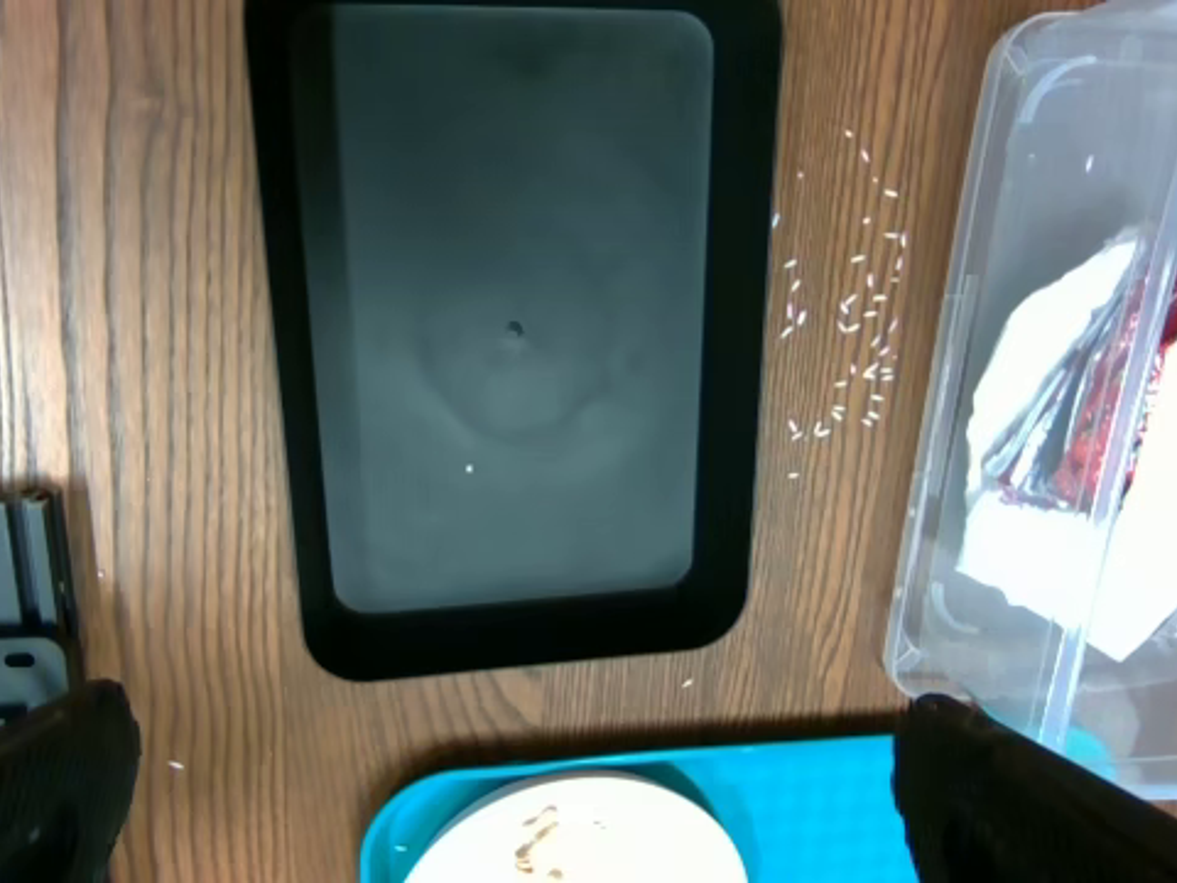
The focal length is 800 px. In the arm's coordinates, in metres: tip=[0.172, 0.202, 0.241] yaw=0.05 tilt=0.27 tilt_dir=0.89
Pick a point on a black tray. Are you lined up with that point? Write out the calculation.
Black tray: pixel (513, 148)
Going straight down, the gripper lands at: (412, 374)
Error right in the image ≈ 0.043 m
Error up in the image ≈ 0.090 m
Image right, in the arm's axes = (cos(yaw), sin(yaw)) = (cos(0.05), sin(0.05)) = (0.999, 0.050)
Image up, in the arm's axes = (-sin(yaw), cos(yaw)) = (-0.050, 0.999)
Move = error right × image right + error up × image up = 0.043 × (0.999, 0.050) + 0.090 × (-0.050, 0.999) = (0.038, 0.092) m
Target = tip + move = (0.172, 0.202) + (0.038, 0.092) = (0.210, 0.294) m
Length of the move = √(0.038² + 0.092²) = 0.100 m
Lined up (within 0.02 m)? 0.100 ≥ 0.02, so no
